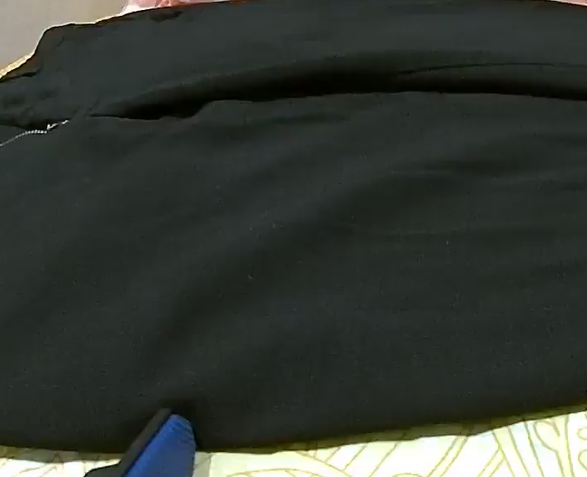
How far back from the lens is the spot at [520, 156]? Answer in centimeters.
18.2
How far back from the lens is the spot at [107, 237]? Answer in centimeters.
17.6
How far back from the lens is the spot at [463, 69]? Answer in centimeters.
24.2
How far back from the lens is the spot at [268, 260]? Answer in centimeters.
15.1
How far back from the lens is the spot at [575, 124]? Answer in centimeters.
19.9
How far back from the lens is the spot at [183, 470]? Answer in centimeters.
10.5
